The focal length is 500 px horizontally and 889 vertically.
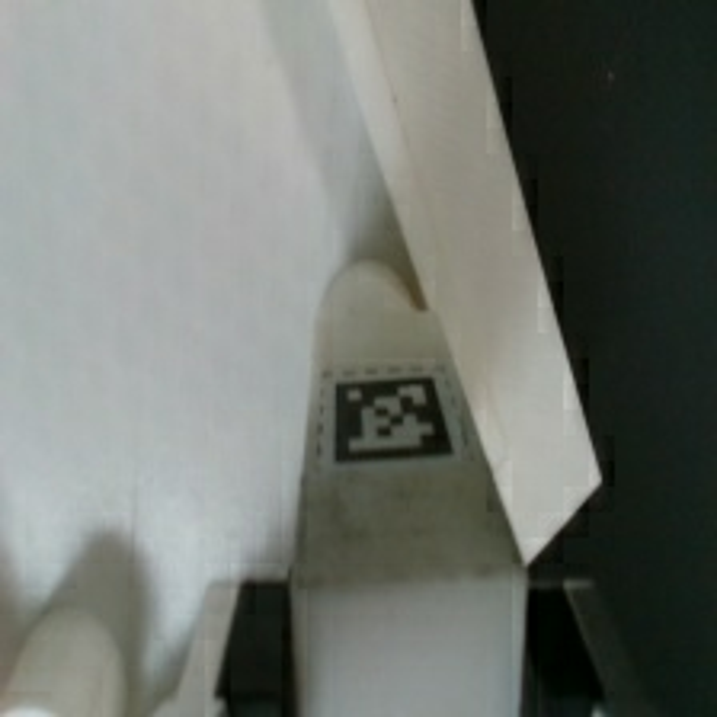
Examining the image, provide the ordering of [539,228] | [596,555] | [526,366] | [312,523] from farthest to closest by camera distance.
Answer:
[596,555], [539,228], [526,366], [312,523]

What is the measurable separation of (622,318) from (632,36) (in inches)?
1.90

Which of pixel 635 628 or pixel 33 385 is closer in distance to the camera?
pixel 33 385

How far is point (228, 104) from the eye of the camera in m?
0.139

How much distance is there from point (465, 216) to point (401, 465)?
0.059 metres

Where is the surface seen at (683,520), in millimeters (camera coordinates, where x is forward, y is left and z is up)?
(179, -113, -33)

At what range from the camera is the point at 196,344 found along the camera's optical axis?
151 millimetres

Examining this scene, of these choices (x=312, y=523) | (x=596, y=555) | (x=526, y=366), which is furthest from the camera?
(x=596, y=555)

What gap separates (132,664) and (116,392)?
0.177 feet

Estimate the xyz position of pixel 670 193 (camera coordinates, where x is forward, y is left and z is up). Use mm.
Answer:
(157, -95, 28)

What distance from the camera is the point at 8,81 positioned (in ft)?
0.438

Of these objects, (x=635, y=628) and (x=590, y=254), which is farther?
(x=635, y=628)

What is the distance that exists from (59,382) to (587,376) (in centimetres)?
16.3

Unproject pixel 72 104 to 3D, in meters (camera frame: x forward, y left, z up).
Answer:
(0.136, 0.078, 0.038)

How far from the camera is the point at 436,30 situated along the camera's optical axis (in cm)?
11.6

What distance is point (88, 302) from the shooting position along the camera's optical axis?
146 millimetres

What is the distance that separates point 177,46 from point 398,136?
0.063 meters

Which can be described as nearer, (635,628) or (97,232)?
(97,232)

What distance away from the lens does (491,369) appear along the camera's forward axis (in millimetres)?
132

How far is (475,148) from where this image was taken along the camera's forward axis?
122 millimetres

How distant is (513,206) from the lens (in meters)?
0.125

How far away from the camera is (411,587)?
6.3cm
